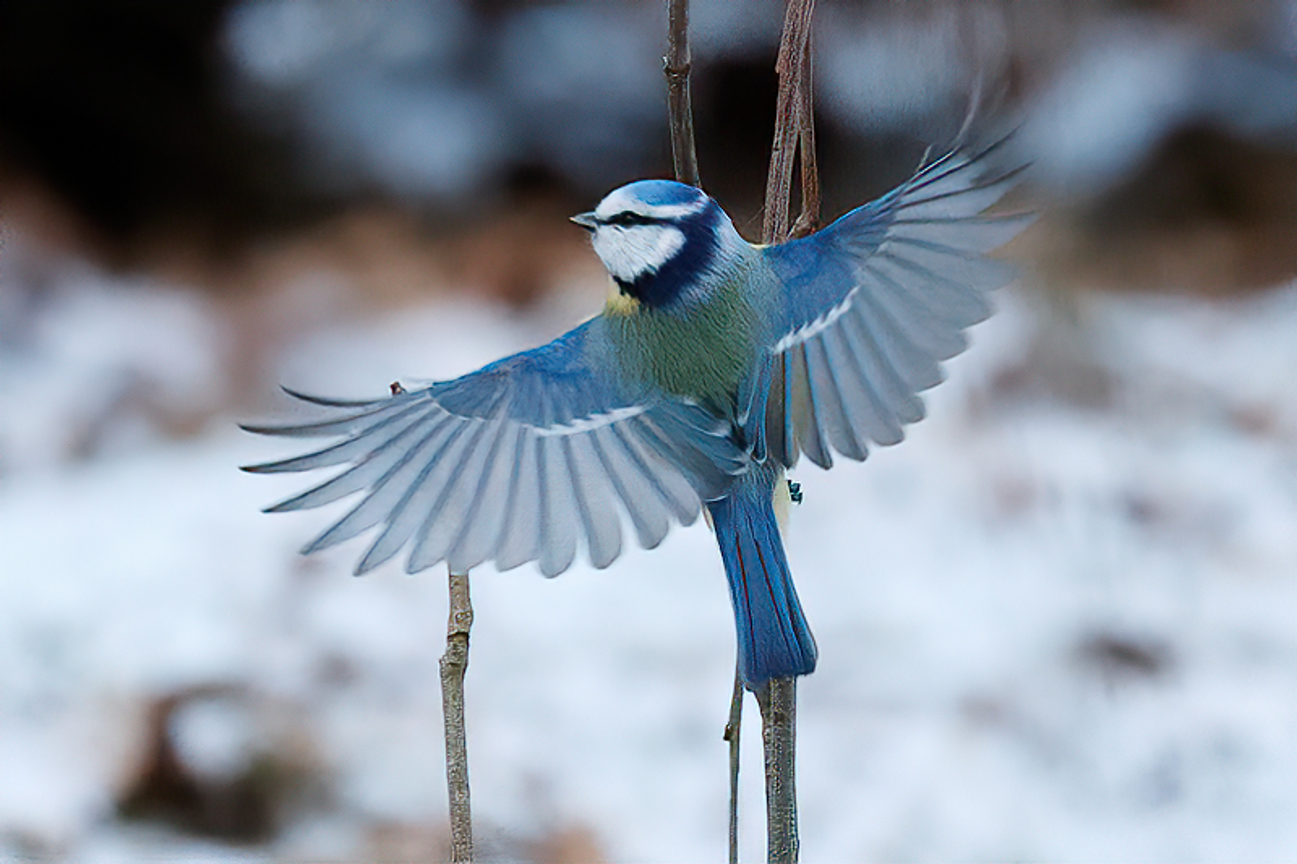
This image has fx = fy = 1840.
(1) What distance separates the bird from the camera?
Solution: about 407 mm
(2) How far would I have to move to get from the bird located at [680, 393] to the spot at pixel [796, 303] in a straight line?
Solution: about 35 mm
(3) What depth does the camera see the spot at pixel [757, 466] at?
Solution: about 407 mm
(4) Depth to the spot at pixel [736, 417], please.
Solution: about 405 mm
(5) Roughly how far is the spot at pixel [736, 417] from the spot at pixel [433, 501] in the actual scene?
Solution: about 69 mm
(6) What's the depth of the spot at pixel [796, 303] in this frame?
Solution: about 417 mm
